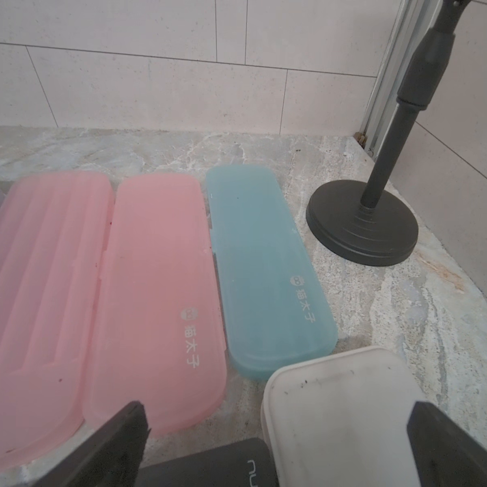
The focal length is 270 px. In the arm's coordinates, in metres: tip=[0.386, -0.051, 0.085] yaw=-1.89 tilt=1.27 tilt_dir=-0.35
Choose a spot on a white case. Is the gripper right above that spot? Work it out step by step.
White case: at (336, 413)
Going straight down, the gripper lands at: (266, 454)
Offset right in the picture ~ 0.039 m
Offset up in the picture ~ 0.021 m
Picture right, in the arm's axes = (cos(yaw), sin(yaw)) = (cos(-1.89), sin(-1.89)) = (-0.314, -0.949)
Picture up, in the arm's axes = (-sin(yaw), cos(yaw)) = (0.949, -0.314)
Move = offset right * picture right + offset up * picture up = 0.039 * (-0.314, -0.949) + 0.021 * (0.949, -0.314) = (0.008, -0.044) m
Goal = tip + move = (0.386, -0.051) + (0.008, -0.044) = (0.394, -0.095) m
Length of the move = sqrt(0.008**2 + (-0.044)**2) = 0.045 m
Lined up (within 0.02 m)? 0.045 >= 0.02, so no
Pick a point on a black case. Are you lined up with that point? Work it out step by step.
Black case: at (211, 464)
Going straight down, the gripper lands at: (266, 454)
Offset right in the picture ~ -0.026 m
Offset up in the picture ~ -0.004 m
Picture right, in the arm's axes = (cos(yaw), sin(yaw)) = (cos(-1.89), sin(-1.89)) = (-0.314, -0.949)
Picture up, in the arm's axes = (-sin(yaw), cos(yaw)) = (0.949, -0.314)
Move = offset right * picture right + offset up * picture up = -0.026 * (-0.314, -0.949) + (-0.004) * (0.949, -0.314) = (0.004, 0.026) m
Goal = tip + move = (0.386, -0.051) + (0.004, 0.026) = (0.390, -0.025) m
Length of the move = sqrt(0.004**2 + 0.026**2) = 0.026 m
Lined up (within 0.02 m)? 0.026 >= 0.02, so no
